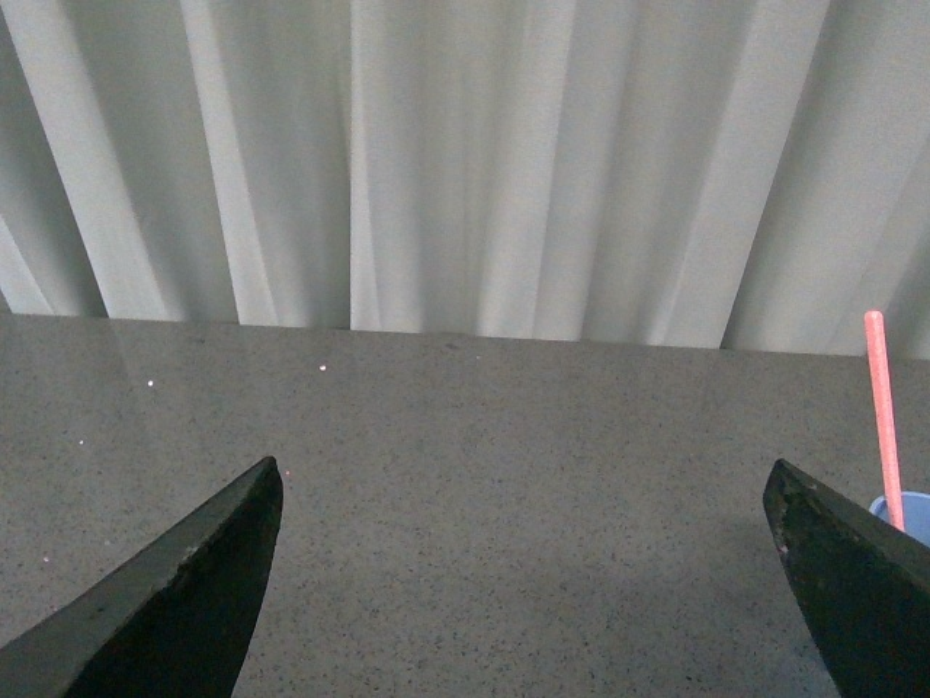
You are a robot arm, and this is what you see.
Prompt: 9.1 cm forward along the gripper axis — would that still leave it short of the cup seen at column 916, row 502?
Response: Yes.

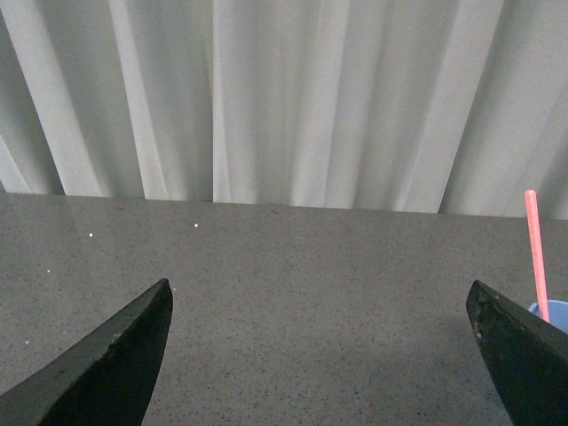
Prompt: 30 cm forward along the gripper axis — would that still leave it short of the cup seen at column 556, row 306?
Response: No.

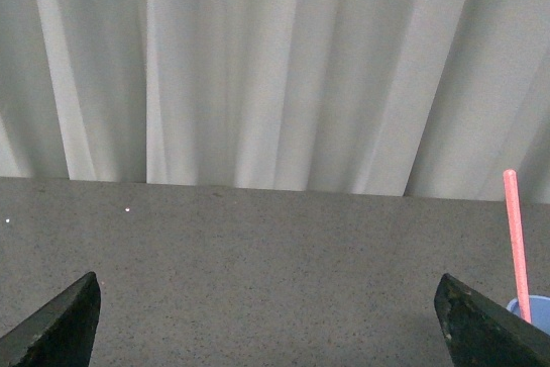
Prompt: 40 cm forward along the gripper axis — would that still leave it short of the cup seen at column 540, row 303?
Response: No.

